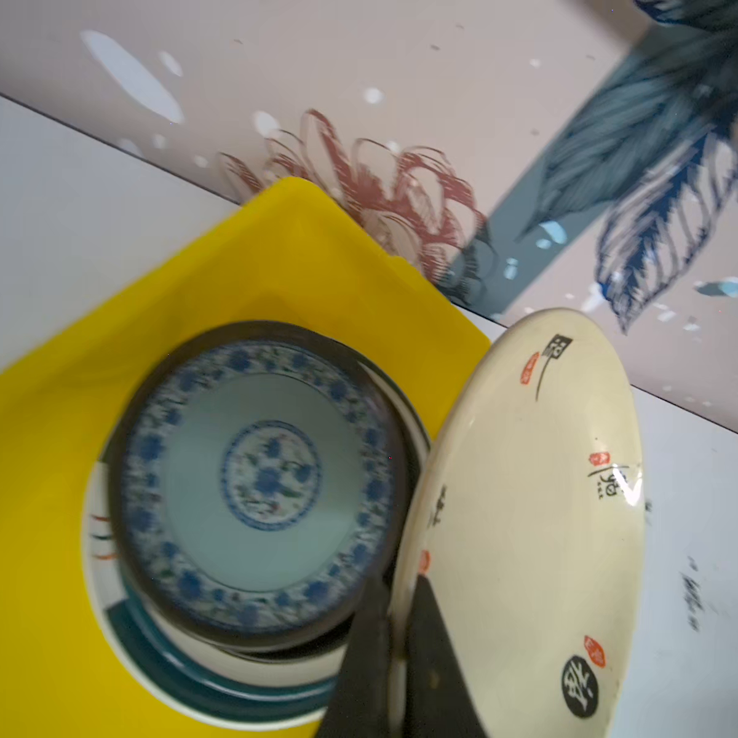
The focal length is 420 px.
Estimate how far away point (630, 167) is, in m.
0.319
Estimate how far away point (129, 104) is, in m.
0.305
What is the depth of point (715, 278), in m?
0.402
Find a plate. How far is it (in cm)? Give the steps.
Pixel: (259, 493)
Edges: (109, 496), (405, 477)
Apparent size = √((405 − 109)² + (496 − 477)²) = 297 px
Real size ≈ 14.7 cm
Distance = focal length × real size ÷ apparent size = 420 × 14.7 ÷ 297 = 20.8 cm
